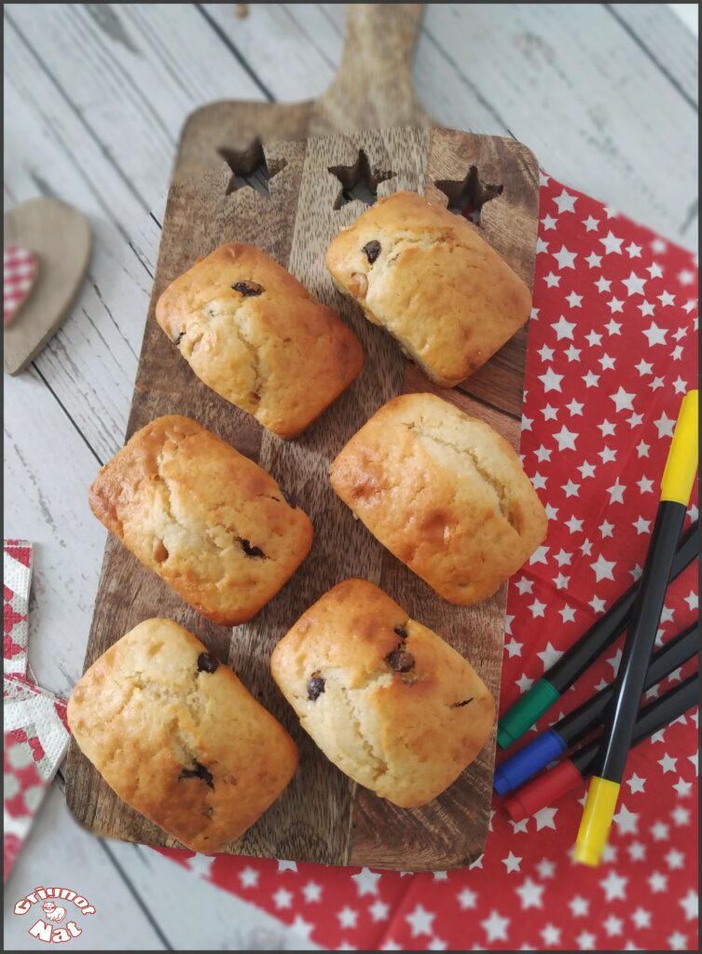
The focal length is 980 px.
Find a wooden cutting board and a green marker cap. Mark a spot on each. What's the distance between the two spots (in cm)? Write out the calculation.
Wooden cutting board: pixel (301, 471), depth ~ 37.3 cm
Green marker cap: pixel (527, 712), depth ~ 37.0 cm
Gap across the image ~ 12.5 cm
Depth gap = 37.3 - 37.0 = 0.3 cm
Distance = sqrt(gap across the image**2 + depth gap**2) = sqrt(12.5**2 + 0.3**2) = 12.5 cm
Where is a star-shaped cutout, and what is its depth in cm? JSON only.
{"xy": [251, 168], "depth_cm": 38.8}
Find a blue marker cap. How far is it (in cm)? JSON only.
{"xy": [529, 761], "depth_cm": 36.8}
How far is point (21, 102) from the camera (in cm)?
25.6
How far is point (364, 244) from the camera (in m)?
0.358
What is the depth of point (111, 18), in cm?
25.1
